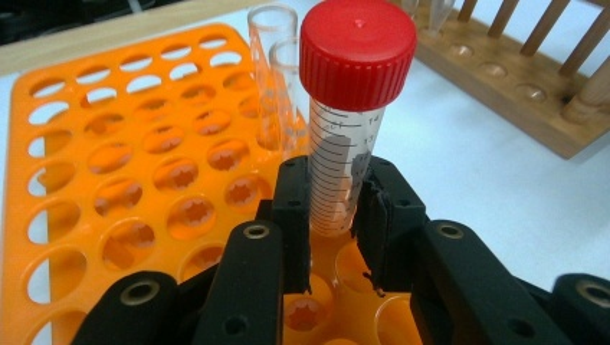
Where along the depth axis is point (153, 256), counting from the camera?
10.5 cm

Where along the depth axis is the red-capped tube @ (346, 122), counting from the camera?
5.6 cm

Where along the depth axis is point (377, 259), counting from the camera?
7.7 cm

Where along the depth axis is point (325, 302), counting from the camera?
8.7 cm

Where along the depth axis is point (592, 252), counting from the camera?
15.6 cm

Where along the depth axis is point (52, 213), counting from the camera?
11.8 cm

